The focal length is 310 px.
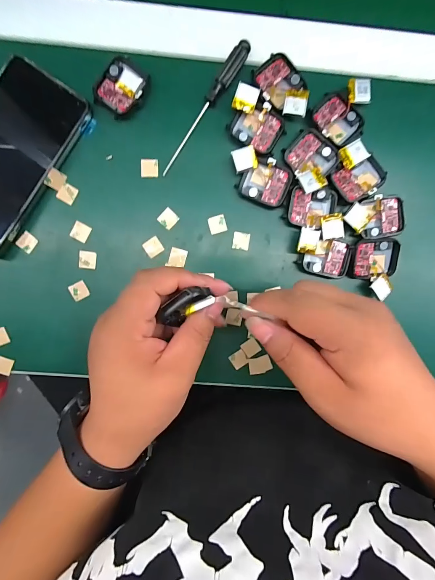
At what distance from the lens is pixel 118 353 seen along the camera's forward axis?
197 millimetres

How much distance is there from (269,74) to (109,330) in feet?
0.842

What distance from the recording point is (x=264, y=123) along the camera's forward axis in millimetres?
276

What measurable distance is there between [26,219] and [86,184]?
0.063m

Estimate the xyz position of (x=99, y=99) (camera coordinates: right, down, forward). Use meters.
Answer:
(-0.103, -0.167, 0.271)

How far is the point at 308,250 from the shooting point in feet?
0.913

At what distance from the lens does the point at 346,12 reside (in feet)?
1.307

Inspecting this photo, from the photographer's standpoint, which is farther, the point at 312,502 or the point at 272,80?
the point at 272,80

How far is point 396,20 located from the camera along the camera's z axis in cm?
38.1

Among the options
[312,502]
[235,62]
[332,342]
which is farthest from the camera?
[235,62]

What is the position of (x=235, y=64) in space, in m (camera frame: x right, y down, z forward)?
(0.016, -0.196, 0.269)

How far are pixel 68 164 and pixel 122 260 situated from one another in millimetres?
97

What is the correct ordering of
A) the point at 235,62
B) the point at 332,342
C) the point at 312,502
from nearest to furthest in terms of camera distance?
1. the point at 332,342
2. the point at 312,502
3. the point at 235,62

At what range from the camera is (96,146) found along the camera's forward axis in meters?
0.278

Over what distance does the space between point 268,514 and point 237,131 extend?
0.303 metres

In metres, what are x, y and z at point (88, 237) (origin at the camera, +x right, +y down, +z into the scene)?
(-0.119, -0.049, 0.287)

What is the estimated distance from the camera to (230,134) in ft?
0.923

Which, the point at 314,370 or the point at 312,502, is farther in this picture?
the point at 312,502

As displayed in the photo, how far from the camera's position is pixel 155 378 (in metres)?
0.205

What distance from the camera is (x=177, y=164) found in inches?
11.19

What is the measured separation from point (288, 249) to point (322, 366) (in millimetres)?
139

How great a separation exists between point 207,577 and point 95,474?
0.094m

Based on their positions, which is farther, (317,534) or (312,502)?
(312,502)
